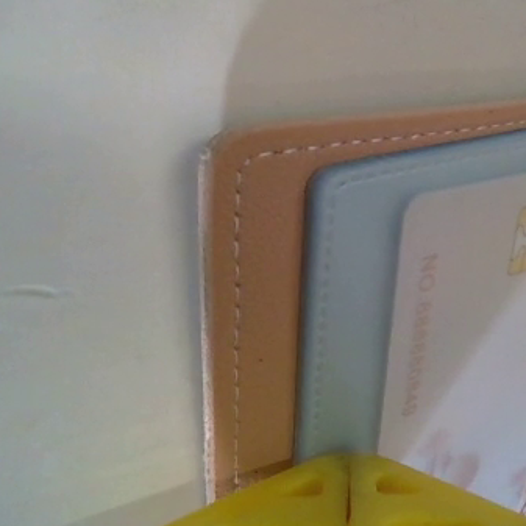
To point right at the pale credit card at pixel (506, 266), I need to shift 2.5 cm right and 2.9 cm up.
The fingertips would draw even with the pale credit card at pixel (506, 266) after a forward move of 1.8 cm.
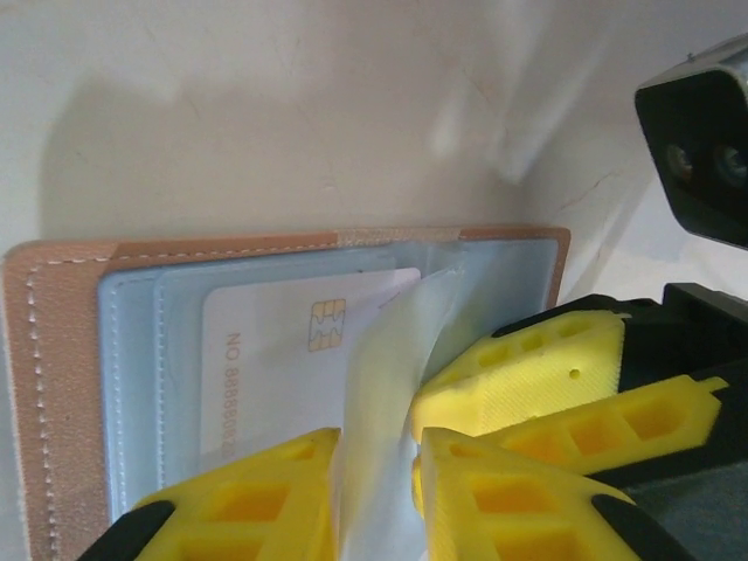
To point right at the pale credit card at pixel (278, 339), I need to shift 2.3 cm left and 1.6 cm up.
The fingertips would draw even with the pale credit card at pixel (278, 339) after a forward move of 1.7 cm.
